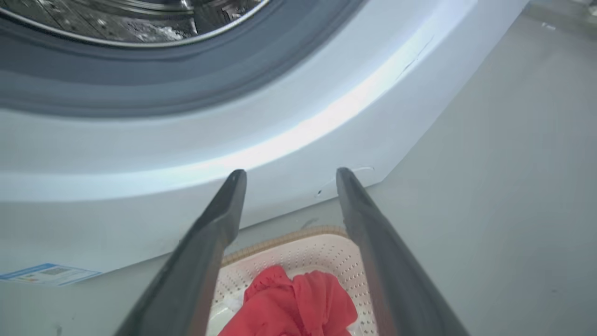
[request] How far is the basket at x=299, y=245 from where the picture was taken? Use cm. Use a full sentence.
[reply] The basket at x=299, y=245 is at a depth of 30.8 centimeters.
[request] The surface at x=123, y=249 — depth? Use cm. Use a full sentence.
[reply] Looking through the camera, the surface at x=123, y=249 is about 32.3 centimeters away.
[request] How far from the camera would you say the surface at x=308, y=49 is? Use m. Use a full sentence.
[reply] Along the camera's viewing axis, the surface at x=308, y=49 is 0.178 meters out.
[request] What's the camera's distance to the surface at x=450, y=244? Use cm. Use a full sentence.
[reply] Looking through the camera, the surface at x=450, y=244 is about 44.8 centimeters away.
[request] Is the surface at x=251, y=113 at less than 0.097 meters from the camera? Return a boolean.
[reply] False
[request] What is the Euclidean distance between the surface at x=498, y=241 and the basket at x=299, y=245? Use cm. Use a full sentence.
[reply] A straight line from the surface at x=498, y=241 to the basket at x=299, y=245 would be 43.6 centimeters long.
